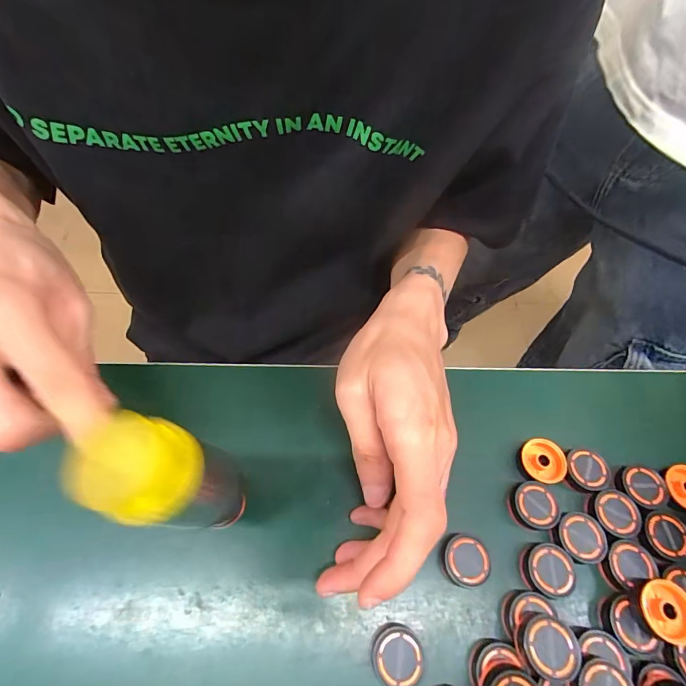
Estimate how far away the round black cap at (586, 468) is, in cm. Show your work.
Opposite edges: (567, 471), (610, 471)
Actual size ≈ 2.5 cm
Apparent size = 610 − 567 = 43 px
Focal length ≈ 390 px
Depth = focal length × actual size / apparent size = 390 × 2.5 / 43 = 22.7 cm
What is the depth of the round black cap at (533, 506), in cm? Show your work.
Opposite edges: (507, 506), (558, 506)
Actual size ≈ 3.0 cm
Apparent size = 558 − 507 = 51 px
Depth = focal length × actual size / apparent size = 390 × 3.0 / 51 = 22.9 cm
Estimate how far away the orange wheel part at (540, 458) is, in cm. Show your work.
Opposite edges: (519, 461), (567, 461)
Actual size ≈ 2.9 cm
Apparent size = 567 − 519 = 48 px
Depth = focal length × actual size / apparent size = 390 × 2.9 / 48 = 23.6 cm
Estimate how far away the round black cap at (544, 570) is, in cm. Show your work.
Opposite edges: (520, 571), (575, 571)
Actual size ≈ 3.0 cm
Apparent size = 575 − 520 = 55 px
Depth = focal length × actual size / apparent size = 390 × 3.0 / 55 = 21.3 cm
